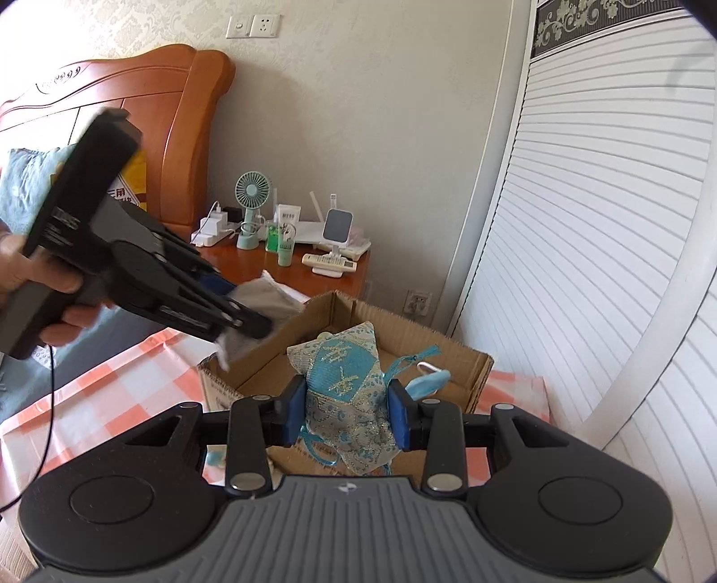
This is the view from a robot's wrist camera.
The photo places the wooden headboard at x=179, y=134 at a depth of 29.4 inches.
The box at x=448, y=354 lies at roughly 16.8 inches from the camera.
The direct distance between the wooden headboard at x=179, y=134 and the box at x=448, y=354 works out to 34.1 inches.
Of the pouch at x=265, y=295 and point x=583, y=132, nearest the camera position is the pouch at x=265, y=295.
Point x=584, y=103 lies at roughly 15.9 inches from the camera.
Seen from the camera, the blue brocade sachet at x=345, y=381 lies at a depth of 5.2 inches.
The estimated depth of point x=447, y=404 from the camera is 3.9 inches.
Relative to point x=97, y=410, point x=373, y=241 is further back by 29.2 inches.
